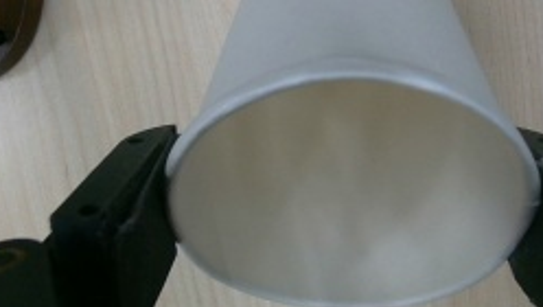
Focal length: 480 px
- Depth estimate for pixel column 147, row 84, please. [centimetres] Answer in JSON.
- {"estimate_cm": 22.3}
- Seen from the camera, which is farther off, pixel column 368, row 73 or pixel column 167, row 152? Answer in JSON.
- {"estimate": "pixel column 167, row 152"}
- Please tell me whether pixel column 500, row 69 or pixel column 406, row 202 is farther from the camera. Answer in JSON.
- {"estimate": "pixel column 500, row 69"}
